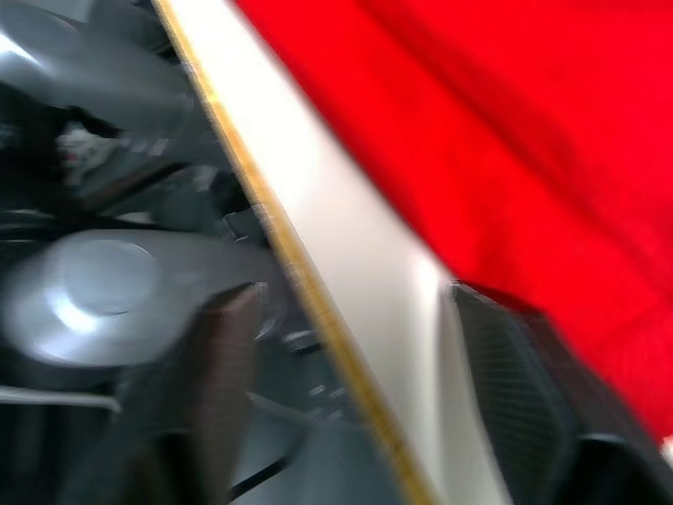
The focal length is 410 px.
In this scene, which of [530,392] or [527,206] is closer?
[530,392]

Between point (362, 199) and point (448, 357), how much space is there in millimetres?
51

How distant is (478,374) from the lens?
8.8 centimetres

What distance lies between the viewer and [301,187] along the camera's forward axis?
0.431 ft

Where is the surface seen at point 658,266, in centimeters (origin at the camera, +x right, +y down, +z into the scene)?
(7.2, 0.4, 9.1)

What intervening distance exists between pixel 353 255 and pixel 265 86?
75 millimetres

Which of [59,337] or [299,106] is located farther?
[59,337]

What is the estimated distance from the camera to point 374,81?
135 mm

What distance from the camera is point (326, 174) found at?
13.0cm

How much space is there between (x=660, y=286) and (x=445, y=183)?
55 millimetres

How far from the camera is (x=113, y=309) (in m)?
0.251

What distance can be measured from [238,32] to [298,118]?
51mm

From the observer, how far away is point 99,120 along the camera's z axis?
0.359 m

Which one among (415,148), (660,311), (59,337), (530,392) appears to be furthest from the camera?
(59,337)

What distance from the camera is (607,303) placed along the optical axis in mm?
92

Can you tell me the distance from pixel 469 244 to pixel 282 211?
57mm

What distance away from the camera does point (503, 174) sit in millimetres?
110

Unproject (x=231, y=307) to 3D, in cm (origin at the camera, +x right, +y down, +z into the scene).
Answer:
(-2.2, 1.2, 8.7)

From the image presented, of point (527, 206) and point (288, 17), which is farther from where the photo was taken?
point (288, 17)

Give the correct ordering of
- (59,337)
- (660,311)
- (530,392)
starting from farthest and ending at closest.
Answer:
(59,337) → (660,311) → (530,392)

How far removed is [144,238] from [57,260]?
0.200 ft

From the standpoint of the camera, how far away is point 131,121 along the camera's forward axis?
0.377m

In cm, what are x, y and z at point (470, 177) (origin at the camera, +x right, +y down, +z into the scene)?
(3.7, -2.0, 11.3)
